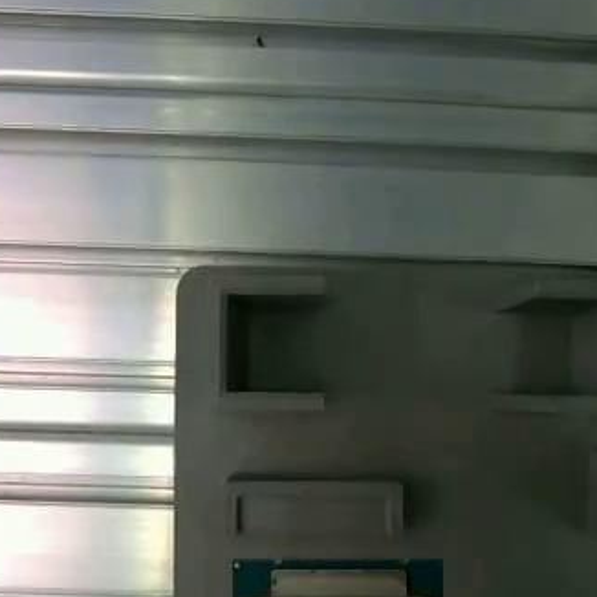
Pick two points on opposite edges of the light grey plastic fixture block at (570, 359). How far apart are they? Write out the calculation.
Real size ≈ 3.8 cm
Edge pixels: (569, 410), (572, 280)
Size in pixels = sqrt((572 - 569)^2 + (410 - 280)^2) = 130 px
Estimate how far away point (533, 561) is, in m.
0.249
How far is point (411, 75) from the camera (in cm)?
25.1
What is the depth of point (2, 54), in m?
0.247
